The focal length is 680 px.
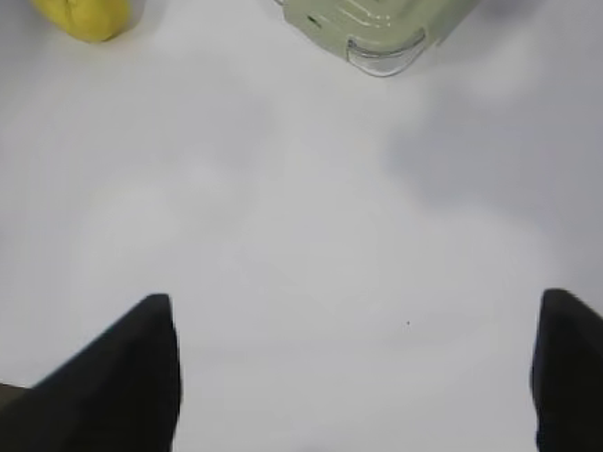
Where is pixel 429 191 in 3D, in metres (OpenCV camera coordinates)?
(0.071, -0.019, 0.373)

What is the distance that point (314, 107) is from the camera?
40.1 cm

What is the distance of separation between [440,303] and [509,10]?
190mm

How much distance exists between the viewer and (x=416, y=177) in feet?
1.236

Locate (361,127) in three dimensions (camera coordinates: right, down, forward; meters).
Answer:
(0.035, -0.057, 0.392)

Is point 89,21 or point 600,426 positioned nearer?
point 600,426

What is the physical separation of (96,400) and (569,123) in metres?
0.346

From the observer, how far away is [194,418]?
35.3 centimetres

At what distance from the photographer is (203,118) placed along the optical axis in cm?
41.0

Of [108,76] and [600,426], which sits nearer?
[600,426]

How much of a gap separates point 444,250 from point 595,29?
0.549 ft

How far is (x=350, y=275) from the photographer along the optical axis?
14.32 inches

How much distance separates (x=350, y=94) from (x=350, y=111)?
0.037 feet

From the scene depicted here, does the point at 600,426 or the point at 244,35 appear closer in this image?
the point at 600,426

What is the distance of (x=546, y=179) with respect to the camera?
0.365 m

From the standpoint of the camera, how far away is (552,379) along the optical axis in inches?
4.16

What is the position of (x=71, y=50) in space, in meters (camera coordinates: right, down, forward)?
(-0.144, -0.111, 0.440)

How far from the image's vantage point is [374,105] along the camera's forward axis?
39.6cm

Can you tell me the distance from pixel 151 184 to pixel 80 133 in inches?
2.29

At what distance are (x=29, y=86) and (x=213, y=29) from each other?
0.118 m

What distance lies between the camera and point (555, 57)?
0.389m
